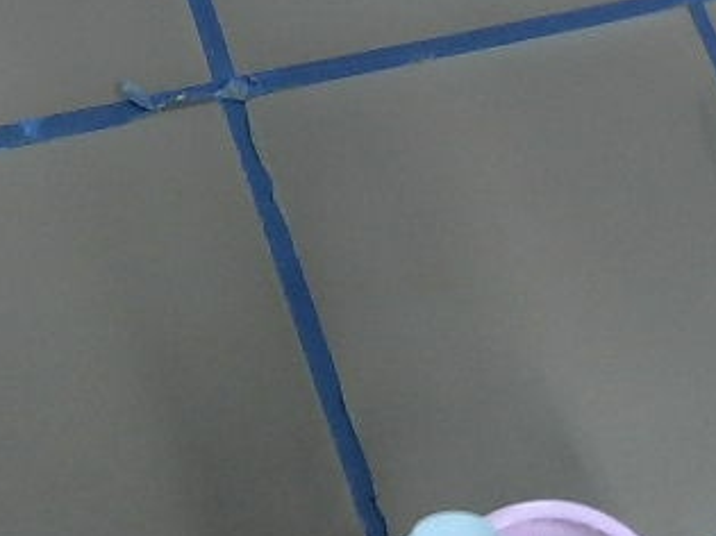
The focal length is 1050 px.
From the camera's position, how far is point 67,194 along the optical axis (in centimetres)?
39.1

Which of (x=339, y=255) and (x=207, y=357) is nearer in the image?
(x=207, y=357)

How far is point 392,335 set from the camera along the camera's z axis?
0.415 metres

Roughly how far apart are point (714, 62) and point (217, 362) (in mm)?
289

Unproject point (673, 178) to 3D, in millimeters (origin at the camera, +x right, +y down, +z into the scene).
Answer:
(145, -41, 481)

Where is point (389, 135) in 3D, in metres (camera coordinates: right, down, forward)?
(0.013, -0.056, 0.441)

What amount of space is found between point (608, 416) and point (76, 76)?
0.828ft

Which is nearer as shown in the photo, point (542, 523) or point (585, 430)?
point (542, 523)

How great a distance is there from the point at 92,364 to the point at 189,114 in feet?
0.350

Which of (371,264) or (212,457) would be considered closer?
(212,457)

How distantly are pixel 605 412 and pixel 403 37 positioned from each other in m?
0.182

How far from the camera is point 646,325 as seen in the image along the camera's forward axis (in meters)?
0.453

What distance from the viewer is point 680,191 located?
48.1 centimetres

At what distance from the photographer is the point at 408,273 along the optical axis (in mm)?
425

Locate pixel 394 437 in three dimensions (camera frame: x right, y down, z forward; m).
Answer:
(0.014, 0.065, 0.403)

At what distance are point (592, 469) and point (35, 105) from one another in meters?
0.260

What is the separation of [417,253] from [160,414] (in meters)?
0.123

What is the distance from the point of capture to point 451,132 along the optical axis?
0.451 metres

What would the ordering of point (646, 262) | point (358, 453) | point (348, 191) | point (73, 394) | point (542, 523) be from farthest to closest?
point (646, 262) > point (348, 191) > point (358, 453) > point (73, 394) > point (542, 523)

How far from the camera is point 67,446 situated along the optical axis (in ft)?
1.196

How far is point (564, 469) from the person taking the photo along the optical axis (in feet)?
1.382

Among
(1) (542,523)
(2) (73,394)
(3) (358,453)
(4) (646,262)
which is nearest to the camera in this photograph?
(1) (542,523)

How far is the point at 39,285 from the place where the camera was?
14.87 inches
